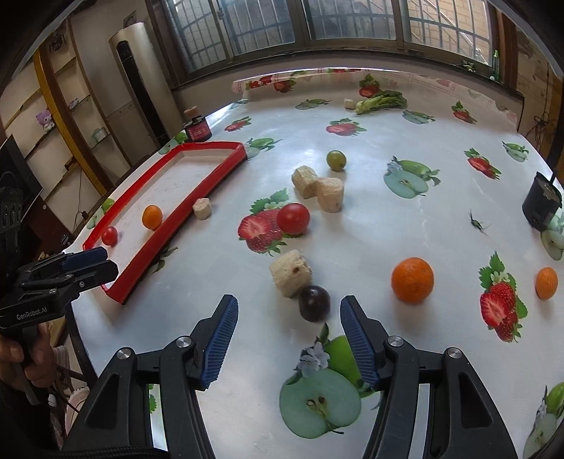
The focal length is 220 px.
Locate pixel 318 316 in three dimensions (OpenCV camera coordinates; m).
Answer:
(0.023, 0.055, 0.154)

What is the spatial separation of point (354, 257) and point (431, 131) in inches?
13.50

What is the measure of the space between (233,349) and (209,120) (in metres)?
0.599

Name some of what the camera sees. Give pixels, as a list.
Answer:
- tall grey standing air conditioner [140, 78]
- small purple toy [44, 118]

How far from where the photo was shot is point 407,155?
0.273 m

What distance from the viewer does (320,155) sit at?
304 millimetres

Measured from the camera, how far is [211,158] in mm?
369

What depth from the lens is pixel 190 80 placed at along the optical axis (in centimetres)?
142.5

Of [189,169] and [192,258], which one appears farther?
[189,169]

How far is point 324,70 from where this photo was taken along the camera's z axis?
1.395ft

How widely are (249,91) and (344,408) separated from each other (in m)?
0.789

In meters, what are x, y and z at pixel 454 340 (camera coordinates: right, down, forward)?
(0.135, 0.079, 0.123)

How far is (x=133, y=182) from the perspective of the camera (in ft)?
1.294

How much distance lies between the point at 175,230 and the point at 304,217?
7.01 inches

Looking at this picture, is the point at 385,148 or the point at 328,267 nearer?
the point at 328,267

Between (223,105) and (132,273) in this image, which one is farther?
(223,105)

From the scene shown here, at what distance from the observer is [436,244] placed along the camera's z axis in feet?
0.589

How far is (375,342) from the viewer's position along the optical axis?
2.95 inches
